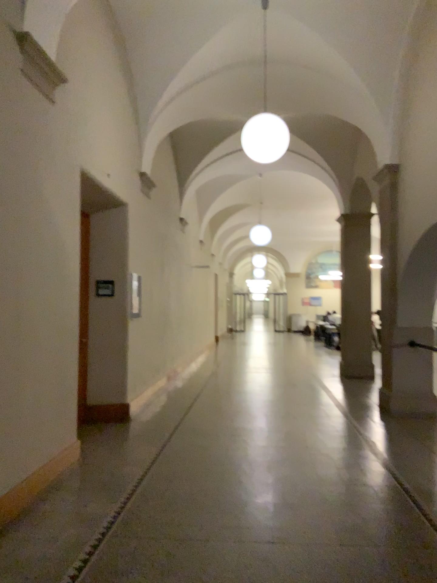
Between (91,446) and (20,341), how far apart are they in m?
1.76

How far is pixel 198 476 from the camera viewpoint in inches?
154

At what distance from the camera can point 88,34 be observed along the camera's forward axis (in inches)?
195

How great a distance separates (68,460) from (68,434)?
0.69ft

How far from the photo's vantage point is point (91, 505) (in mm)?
3365

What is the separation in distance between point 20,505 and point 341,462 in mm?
2614

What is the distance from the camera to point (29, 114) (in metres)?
3.50

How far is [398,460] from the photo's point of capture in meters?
4.35

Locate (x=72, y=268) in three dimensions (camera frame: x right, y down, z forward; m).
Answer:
(-1.31, -0.15, 4.43)

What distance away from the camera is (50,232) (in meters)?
3.87

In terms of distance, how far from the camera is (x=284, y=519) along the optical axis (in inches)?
125

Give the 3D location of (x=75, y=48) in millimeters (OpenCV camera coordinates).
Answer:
(-1323, -2202, 4535)

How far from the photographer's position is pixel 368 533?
9.81 ft

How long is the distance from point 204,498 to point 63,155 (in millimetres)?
2964

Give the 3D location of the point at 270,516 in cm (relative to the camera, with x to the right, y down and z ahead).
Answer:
(35, 152, 321)

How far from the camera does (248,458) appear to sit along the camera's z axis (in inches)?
172
